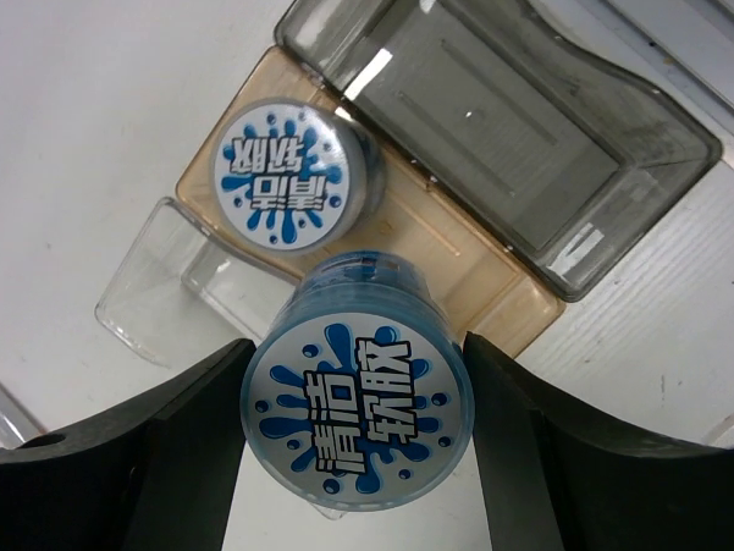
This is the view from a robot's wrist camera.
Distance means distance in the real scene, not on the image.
Input: Determine the distance from the point at (x=417, y=285) to the point at (x=112, y=139). Use a full sentence.
Output: Measured in 3D, the distance from the point at (x=417, y=285) to the point at (x=112, y=139) is 22.7 cm.
Input: The point at (x=376, y=330) is it farther from camera than the point at (x=417, y=285)? Yes or no?
Output: No
Input: Report the depth value at the point at (x=87, y=53). Use a full sentence.
Output: Along the camera's viewing axis, the point at (x=87, y=53) is 27.8 cm out.
Input: Need to know how much deeper the point at (x=610, y=116) is than the point at (x=323, y=477). Use a full sentence.
Output: The depth gap between the point at (x=323, y=477) and the farther point at (x=610, y=116) is 8.3 cm.
Input: What distance separates the point at (x=105, y=128) from the camera? Use a full sentence.
Output: The distance between the camera and the point at (x=105, y=128) comes out to 28.6 cm.
Input: Tell me the distance from the viewpoint to the point at (x=112, y=139). Use a full sentence.
Output: Relative to the camera, the point at (x=112, y=139) sits at a depth of 28.6 cm.
Input: What distance separates the point at (x=610, y=116) from the point at (x=323, y=477)? Use a full sentence.
Output: The segment joining the point at (x=610, y=116) and the point at (x=323, y=477) has a length of 19.6 cm.
